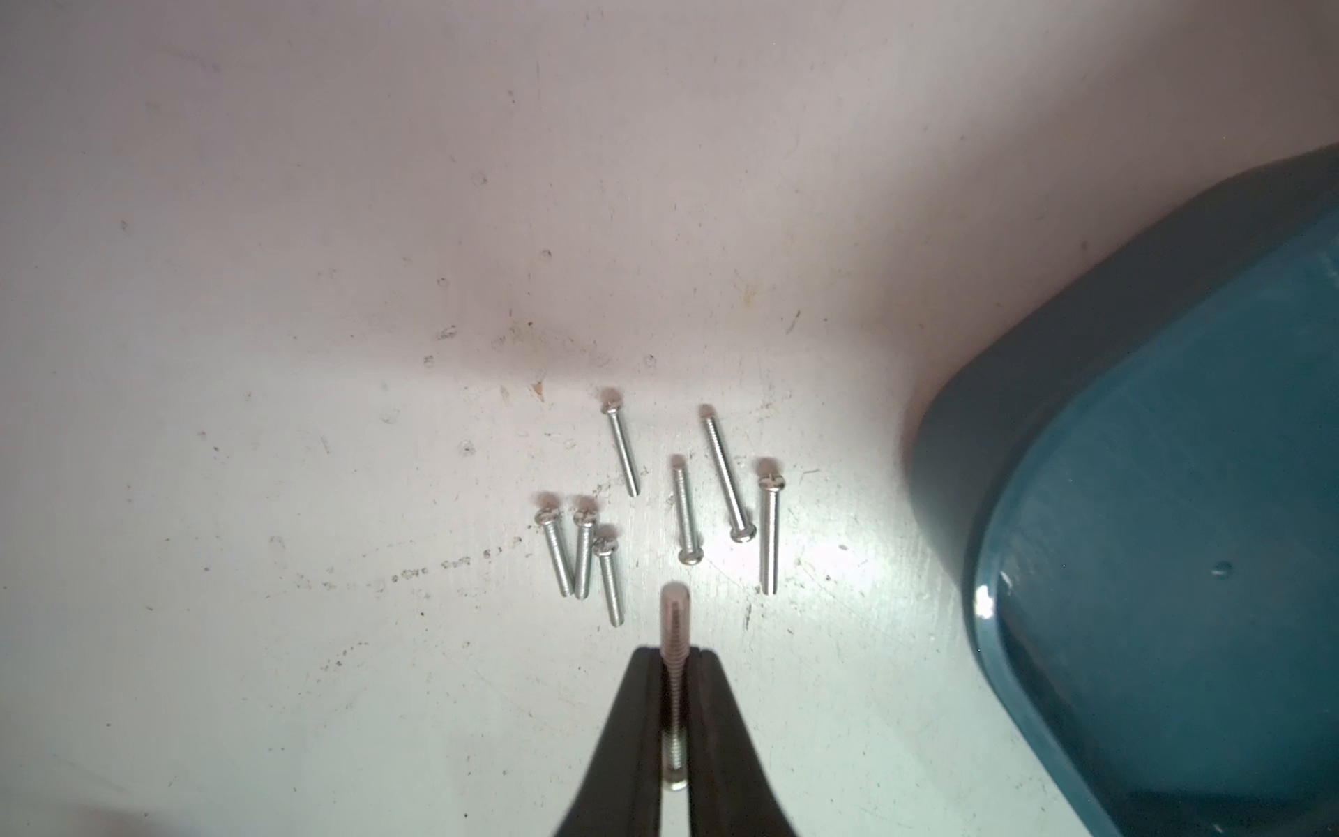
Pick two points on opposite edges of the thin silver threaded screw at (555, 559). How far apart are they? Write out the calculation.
Actual size ≈ 3.5 cm
Endpoints: (544, 508), (564, 596)
Size in pixels = √((564 − 544)² + (596 − 508)²) = 90 px
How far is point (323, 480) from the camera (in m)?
0.178
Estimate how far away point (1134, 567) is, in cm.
16.0
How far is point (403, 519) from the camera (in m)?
0.179
